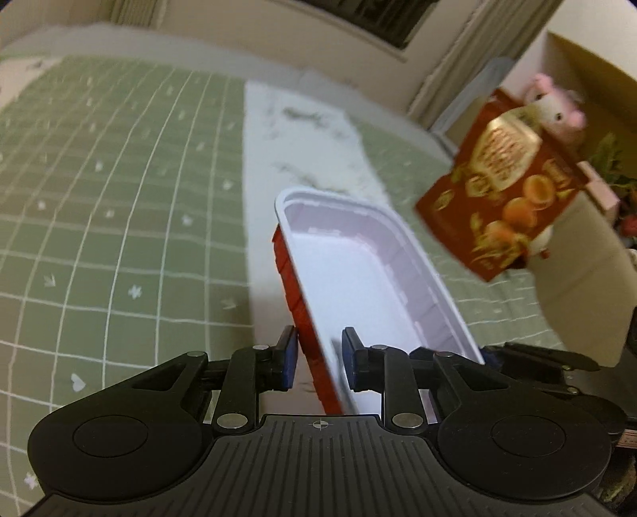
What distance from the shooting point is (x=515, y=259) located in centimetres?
65.0

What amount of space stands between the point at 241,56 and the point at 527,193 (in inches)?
36.20

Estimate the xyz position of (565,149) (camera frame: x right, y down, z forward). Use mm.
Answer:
(508, -236, 426)

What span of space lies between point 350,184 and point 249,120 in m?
0.241

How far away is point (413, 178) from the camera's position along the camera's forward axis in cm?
74.4

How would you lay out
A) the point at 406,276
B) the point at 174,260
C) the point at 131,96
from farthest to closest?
1. the point at 131,96
2. the point at 174,260
3. the point at 406,276

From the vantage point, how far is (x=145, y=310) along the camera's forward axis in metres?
0.242

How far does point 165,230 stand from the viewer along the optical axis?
11.93 inches

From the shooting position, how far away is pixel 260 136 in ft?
1.713

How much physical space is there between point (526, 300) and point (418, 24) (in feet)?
6.125

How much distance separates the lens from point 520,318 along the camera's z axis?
0.584 metres

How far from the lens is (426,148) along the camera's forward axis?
3.393 feet

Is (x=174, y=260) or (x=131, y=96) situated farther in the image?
(x=131, y=96)

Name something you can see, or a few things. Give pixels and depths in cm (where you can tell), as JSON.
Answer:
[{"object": "white deer-print runner", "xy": [303, 132], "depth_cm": 59.8}, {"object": "pink plush toy", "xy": [557, 111]}, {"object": "green checked cloth", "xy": [98, 198], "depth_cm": 27.9}, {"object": "rectangular tray", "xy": [358, 271], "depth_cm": 20.4}, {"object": "red quail-egg bag", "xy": [506, 198], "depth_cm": 52.1}]

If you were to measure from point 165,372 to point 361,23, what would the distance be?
2.145m

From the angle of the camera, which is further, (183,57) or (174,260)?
(183,57)

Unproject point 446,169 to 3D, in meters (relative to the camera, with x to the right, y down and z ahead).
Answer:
(0.468, -0.346, 0.992)

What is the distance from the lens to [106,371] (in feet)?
0.629
